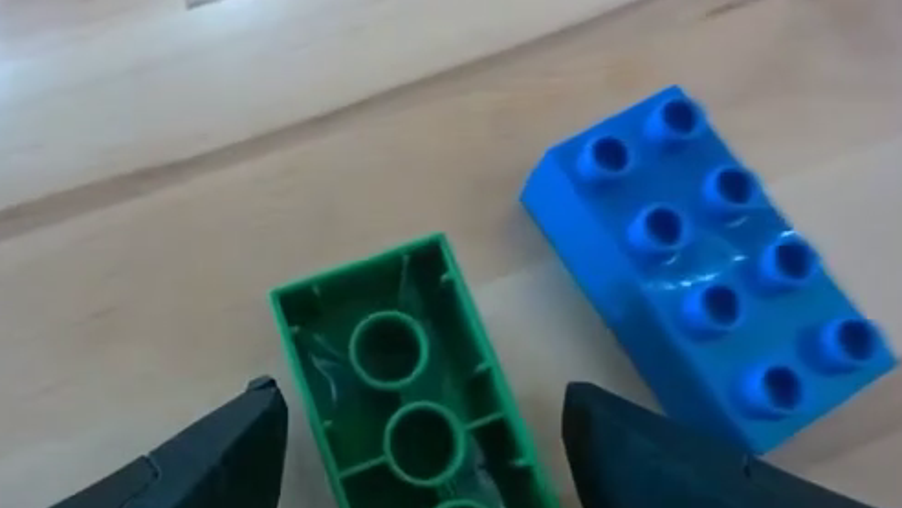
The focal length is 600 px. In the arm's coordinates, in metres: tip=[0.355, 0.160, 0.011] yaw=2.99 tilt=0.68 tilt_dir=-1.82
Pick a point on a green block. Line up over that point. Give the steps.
Green block: pixel (431, 435)
Going straight down, the gripper lands at: (428, 406)
Gap right in the picture ≈ -0.001 m
Gap up in the picture ≈ -0.006 m
Picture right, in the arm's axes = (cos(yaw), sin(yaw)) = (cos(2.99), sin(2.99)) = (-0.989, 0.151)
Picture up, in the arm's axes = (-sin(yaw), cos(yaw)) = (-0.151, -0.989)
Move = gap right * picture right + gap up * picture up = -0.001 * (-0.989, 0.151) + (-0.006) * (-0.151, -0.989) = (0.002, 0.006) m
Goal = tip + move = (0.355, 0.160) + (0.002, 0.006) = (0.357, 0.166) m
Length of the move = sqrt(0.002^2 + 0.006^2) = 0.006 m
Lined up already (within 0.02 m)? 0.006 < 0.02, so yes
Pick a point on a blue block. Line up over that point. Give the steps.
Blue block: pixel (708, 270)
Going straight down, the gripper lands at: (428, 406)
Gap right in the picture ≈ 0.046 m
Gap up in the picture ≈ 0.021 m
Picture right, in the arm's axes = (cos(yaw), sin(yaw)) = (cos(2.99), sin(2.99)) = (-0.989, 0.151)
Picture up, in the arm's axes = (-sin(yaw), cos(yaw)) = (-0.151, -0.989)
Move = gap right * picture right + gap up * picture up = 0.046 * (-0.989, 0.151) + 0.021 * (-0.151, -0.989) = (-0.049, -0.014) m
Goal = tip + move = (0.355, 0.160) + (-0.049, -0.014) = (0.306, 0.146) m
Length of the move = sqrt((-0.049)^2 + (-0.014)^2) = 0.051 m
Lined up already (within 0.02 m)? 0.051 >= 0.02, so no
